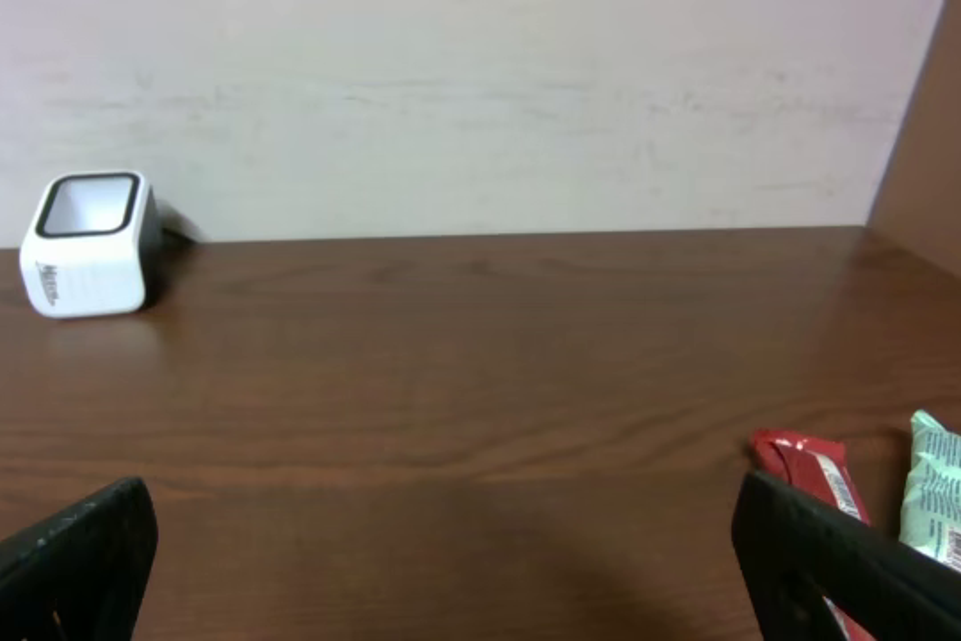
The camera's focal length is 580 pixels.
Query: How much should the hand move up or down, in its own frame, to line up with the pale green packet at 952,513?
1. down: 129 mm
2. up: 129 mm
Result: 1
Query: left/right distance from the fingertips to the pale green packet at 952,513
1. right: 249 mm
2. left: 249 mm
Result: 1
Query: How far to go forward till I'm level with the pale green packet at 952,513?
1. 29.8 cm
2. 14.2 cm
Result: 2
